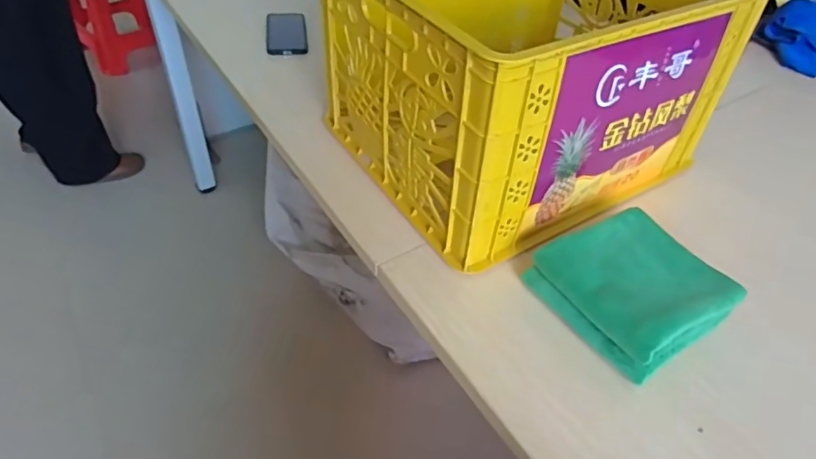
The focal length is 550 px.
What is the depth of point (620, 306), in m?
0.58
